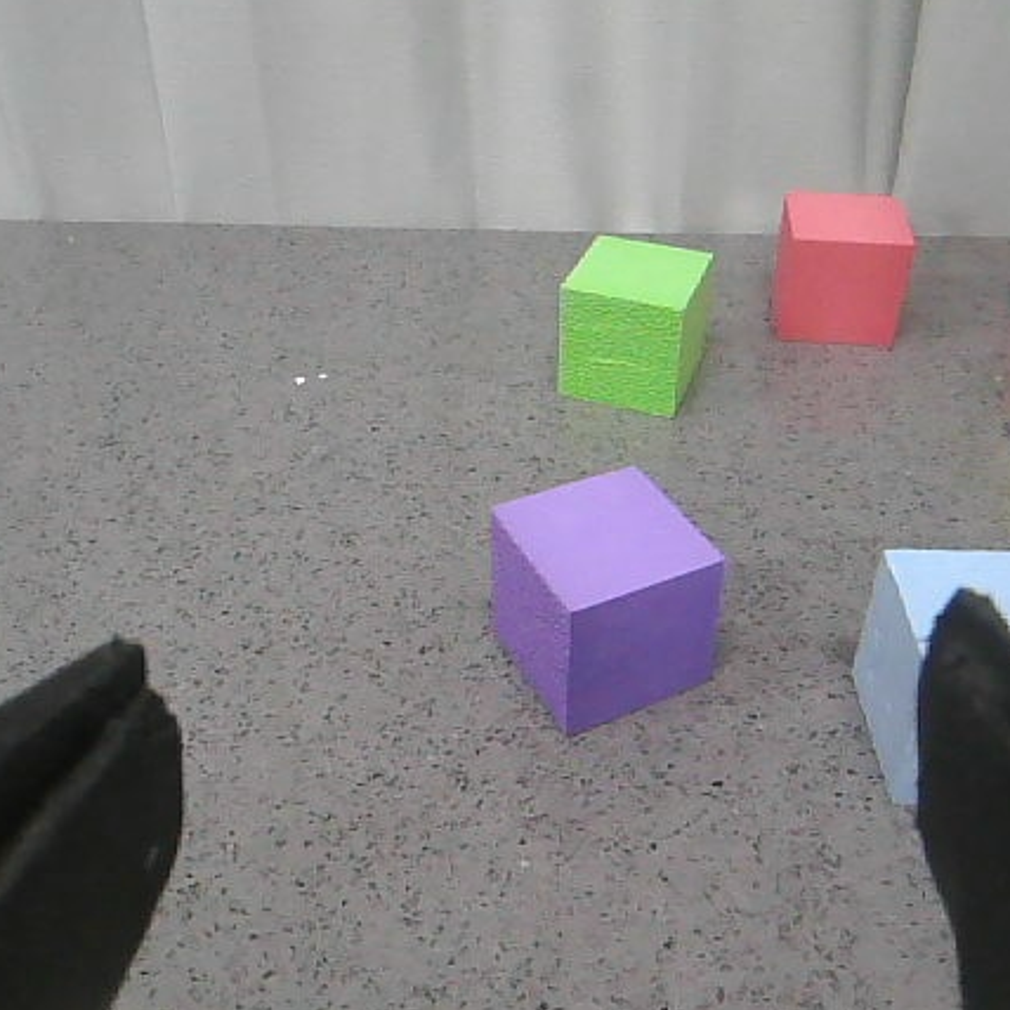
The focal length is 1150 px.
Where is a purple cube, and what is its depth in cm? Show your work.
Location: (607, 579)
Endpoints: (567, 484), (651, 702)
Size in the image = sqrt((651 - 567)^2 + (702 - 484)^2) = 234 px
True size ≈ 8.3 cm
Distance = focal length * true size / size in the image = 1150 * 8.3 / 234 = 40.8 cm
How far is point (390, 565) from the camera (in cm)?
47.1
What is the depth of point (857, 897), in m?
0.354
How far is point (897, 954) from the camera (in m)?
0.339
